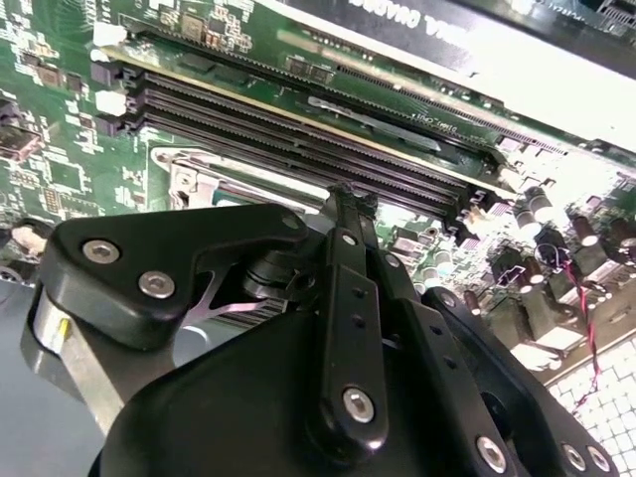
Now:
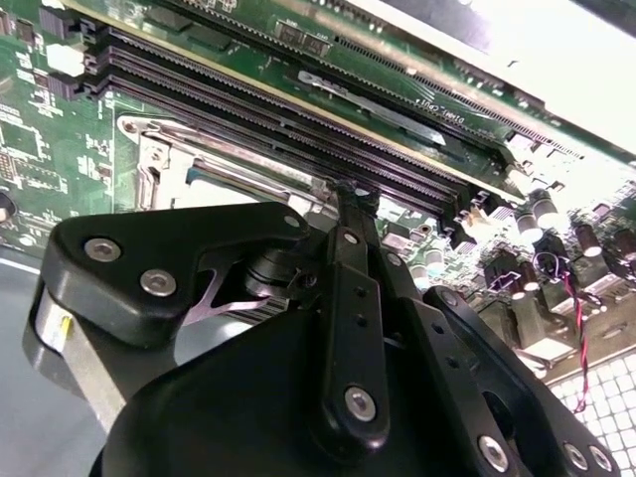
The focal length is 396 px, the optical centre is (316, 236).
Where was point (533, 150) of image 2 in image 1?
[522, 151]
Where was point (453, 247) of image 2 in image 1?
[459, 246]
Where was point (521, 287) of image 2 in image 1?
[527, 281]
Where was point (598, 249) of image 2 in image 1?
[595, 238]
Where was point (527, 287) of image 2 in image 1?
[533, 280]
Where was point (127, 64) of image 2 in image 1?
[160, 102]
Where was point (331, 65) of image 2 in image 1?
[335, 90]
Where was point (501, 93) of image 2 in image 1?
[469, 98]
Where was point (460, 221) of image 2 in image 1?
[462, 219]
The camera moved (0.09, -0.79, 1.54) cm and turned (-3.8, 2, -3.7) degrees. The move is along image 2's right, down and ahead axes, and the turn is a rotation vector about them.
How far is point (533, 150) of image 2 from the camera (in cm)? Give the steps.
Match in image 1: (522, 151)
Lens distortion: small
Corrected for the turn = (522, 151) rotated by (3.8, -2, 3.7) degrees = (514, 138)
Parallax in x = 514 - 533 = -19 px
Pixels from centre = 514 - 316 = 198 px
Depth = (focal length * move right - pixels from centre * move ahead) / parallax = (396 * 0.09 - 198 * 1.54) / (-19) = (35.64 - 304.92) / (-19) = -269.28 / (-19) = 14.2 cm
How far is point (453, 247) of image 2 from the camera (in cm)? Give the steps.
Match in image 1: (459, 246)
Lens distortion: small
Corrected for the turn = (459, 246) rotated by (3.8, -2, 3.7) degrees = (443, 228)
Parallax in y = 228 - 247 = -19 px
Pixels from centre = 228 - 236 = -8 px
Depth = (focal length * move down - pixels from centre * move ahead) / parallax = (396 * (-0.79) - (-8) * 1.54) / (-19) = (-312.84 - (-12.32)) / (-19) = -300.52 / (-19) = 15.8 cm
